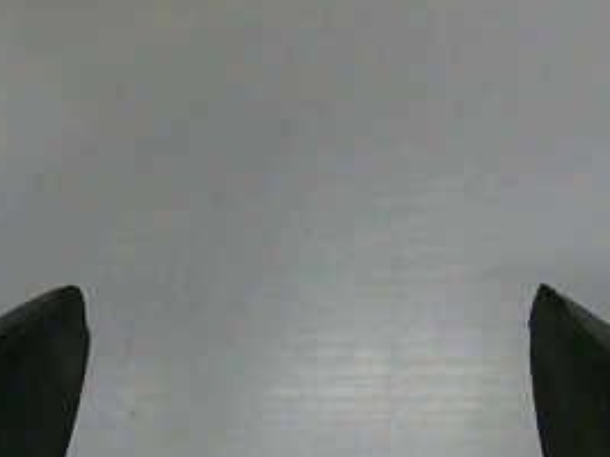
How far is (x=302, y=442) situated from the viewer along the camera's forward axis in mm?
279

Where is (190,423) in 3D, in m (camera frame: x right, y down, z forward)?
(-0.037, 0.064, 0.297)

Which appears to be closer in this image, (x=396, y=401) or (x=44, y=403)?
(x=44, y=403)

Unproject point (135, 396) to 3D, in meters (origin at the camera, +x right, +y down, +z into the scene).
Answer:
(-0.057, 0.057, 0.310)

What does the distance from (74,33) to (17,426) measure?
0.937 feet

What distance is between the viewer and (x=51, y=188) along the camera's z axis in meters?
0.355

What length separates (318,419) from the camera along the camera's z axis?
0.280 metres

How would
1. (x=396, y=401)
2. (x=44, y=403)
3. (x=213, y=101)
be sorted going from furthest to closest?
(x=213, y=101)
(x=396, y=401)
(x=44, y=403)

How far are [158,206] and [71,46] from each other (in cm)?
9.2

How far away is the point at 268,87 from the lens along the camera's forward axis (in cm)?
32.7

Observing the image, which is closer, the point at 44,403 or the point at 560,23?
the point at 44,403

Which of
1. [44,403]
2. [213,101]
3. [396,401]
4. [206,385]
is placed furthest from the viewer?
[213,101]

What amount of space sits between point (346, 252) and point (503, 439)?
7.8 centimetres

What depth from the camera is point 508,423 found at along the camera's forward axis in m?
0.255

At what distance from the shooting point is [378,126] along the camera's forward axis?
30.3 centimetres

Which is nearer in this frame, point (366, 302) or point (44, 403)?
point (44, 403)

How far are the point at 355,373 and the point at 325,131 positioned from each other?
0.085 m

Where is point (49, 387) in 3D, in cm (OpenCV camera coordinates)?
(-3.7, 2.3, 13.2)

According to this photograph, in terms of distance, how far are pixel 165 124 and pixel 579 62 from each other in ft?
0.502

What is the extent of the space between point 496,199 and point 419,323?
45 millimetres

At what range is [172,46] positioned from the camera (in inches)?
13.86

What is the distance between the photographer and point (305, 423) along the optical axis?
28.1cm

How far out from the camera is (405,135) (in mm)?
297
